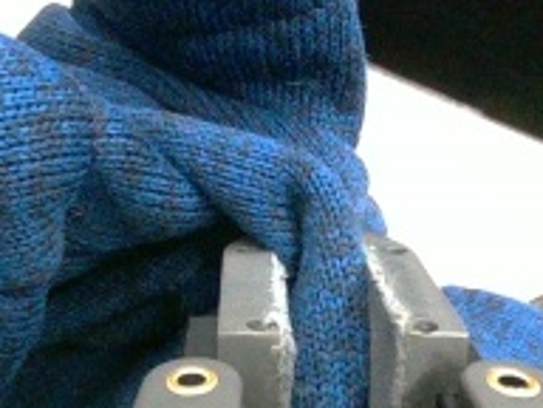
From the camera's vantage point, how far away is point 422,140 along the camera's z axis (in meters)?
0.388

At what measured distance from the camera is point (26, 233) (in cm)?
8.4

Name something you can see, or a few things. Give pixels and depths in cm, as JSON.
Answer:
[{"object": "blue knit", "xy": [171, 120], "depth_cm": 9.7}]

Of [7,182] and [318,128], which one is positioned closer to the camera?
[7,182]

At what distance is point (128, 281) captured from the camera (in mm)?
108

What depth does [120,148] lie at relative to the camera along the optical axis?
0.302 feet

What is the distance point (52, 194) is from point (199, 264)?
35 mm

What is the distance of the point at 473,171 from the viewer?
0.377 meters

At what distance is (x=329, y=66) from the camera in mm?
120

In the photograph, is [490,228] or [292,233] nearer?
[292,233]

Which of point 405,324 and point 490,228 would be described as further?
point 490,228

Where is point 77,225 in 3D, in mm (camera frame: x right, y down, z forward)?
(-30, 3, 94)

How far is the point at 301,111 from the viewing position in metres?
0.124

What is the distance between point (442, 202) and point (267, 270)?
274mm

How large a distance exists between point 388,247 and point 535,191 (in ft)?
1.002

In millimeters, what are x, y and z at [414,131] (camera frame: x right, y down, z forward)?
(90, -45, 393)

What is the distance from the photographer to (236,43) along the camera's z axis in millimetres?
112

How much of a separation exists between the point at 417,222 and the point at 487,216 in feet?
0.153
